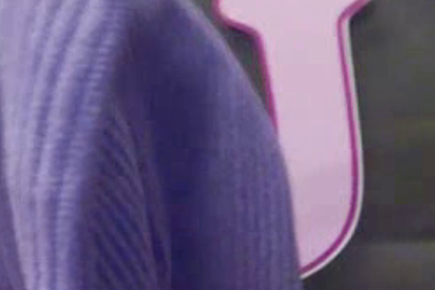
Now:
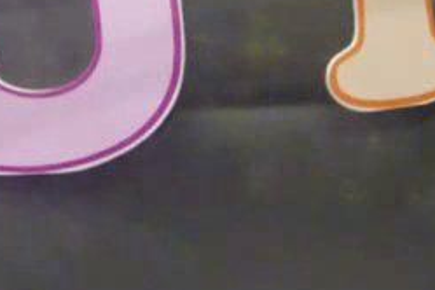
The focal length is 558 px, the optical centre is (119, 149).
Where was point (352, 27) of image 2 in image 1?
out of view
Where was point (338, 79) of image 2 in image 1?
out of view
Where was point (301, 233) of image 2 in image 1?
out of view
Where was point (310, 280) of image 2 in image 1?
out of view
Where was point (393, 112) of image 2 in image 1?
out of view
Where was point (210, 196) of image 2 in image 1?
out of view
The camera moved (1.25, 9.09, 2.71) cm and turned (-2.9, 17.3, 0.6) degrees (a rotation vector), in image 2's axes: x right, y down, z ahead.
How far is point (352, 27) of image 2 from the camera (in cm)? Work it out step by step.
Match in image 1: out of view, so can't triangulate
Depth ~ 36.4 cm
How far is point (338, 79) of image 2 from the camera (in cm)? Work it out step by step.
Match in image 1: out of view, so can't triangulate
Depth ~ 36.9 cm
